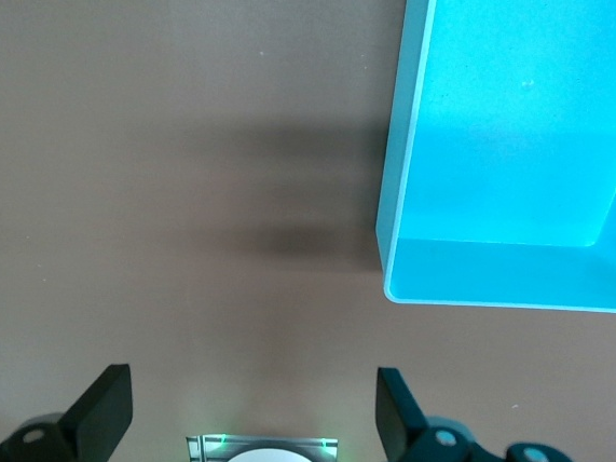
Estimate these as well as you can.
jaw tips to the cyan bin at pixel x=498, y=279 forward along the tool axis: 18.9 cm.
the cyan bin at pixel x=498, y=279 L/R of the fingertips: Right.
